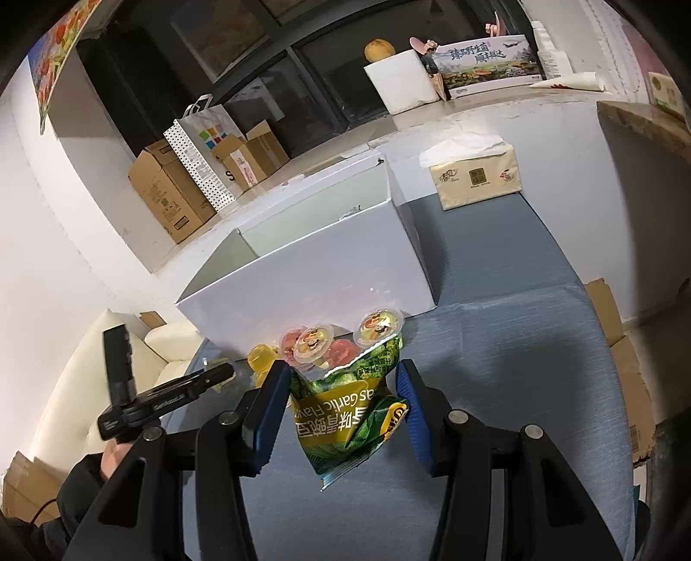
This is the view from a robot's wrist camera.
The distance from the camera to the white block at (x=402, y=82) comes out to 54.9 cm.
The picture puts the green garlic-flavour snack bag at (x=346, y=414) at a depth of 10.0 cm.
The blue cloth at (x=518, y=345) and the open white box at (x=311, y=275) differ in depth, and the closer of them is the blue cloth.
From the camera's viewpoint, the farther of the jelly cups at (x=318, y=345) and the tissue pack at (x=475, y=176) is the tissue pack.
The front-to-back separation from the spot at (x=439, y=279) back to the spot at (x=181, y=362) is 77.1 cm.
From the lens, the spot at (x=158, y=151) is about 66.4 cm away.
